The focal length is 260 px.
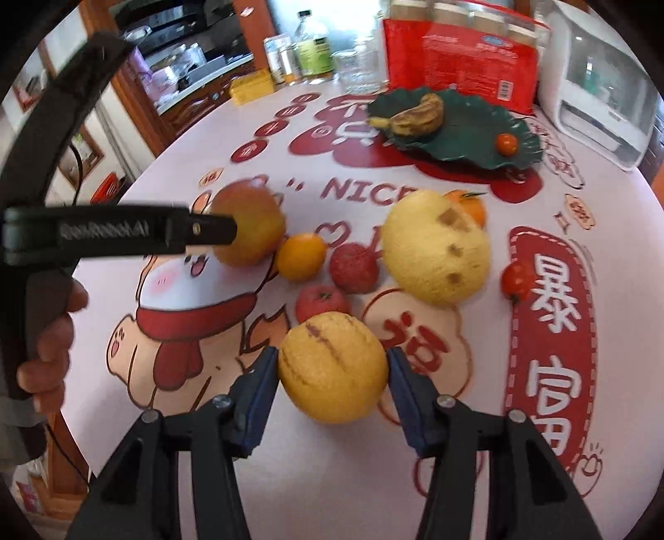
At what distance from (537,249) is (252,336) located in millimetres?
244

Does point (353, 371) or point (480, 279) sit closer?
point (353, 371)

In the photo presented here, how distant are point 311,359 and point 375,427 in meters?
0.071

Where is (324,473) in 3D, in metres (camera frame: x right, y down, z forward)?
(-0.005, 0.112, 0.122)

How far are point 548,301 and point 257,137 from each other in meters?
0.415

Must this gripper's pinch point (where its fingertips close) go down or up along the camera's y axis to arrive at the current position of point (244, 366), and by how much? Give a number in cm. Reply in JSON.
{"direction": "down", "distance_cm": 1.9}

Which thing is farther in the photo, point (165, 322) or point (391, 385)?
point (165, 322)

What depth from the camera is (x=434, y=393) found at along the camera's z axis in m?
0.083

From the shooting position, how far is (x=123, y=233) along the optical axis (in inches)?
2.61

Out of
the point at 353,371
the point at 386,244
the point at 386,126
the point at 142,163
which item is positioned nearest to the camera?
the point at 353,371

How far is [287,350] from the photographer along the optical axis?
10.7 centimetres

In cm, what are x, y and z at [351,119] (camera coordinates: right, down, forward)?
(2.7, -24.2, 31.0)

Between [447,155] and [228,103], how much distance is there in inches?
23.69

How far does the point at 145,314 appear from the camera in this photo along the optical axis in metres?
0.201

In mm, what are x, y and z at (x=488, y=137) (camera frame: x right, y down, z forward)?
(200, -191, 240)

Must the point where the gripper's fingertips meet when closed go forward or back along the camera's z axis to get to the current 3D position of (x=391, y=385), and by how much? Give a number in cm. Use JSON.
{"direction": "back", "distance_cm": 2.5}

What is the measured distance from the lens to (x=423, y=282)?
0.415 ft

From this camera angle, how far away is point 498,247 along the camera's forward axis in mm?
173

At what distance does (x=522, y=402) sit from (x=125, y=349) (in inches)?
13.33

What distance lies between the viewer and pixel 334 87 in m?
0.407

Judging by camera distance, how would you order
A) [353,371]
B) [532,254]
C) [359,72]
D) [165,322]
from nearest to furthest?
[353,371] < [532,254] < [165,322] < [359,72]

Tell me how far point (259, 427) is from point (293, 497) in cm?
8.7

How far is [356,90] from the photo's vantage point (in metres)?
0.364

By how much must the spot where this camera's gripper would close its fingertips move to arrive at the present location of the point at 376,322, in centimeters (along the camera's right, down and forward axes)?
(2.7, -1.3, 3.4)

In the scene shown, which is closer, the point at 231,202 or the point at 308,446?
the point at 308,446

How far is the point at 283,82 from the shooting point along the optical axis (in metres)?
0.498

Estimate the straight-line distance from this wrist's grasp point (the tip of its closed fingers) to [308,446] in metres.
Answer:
0.062
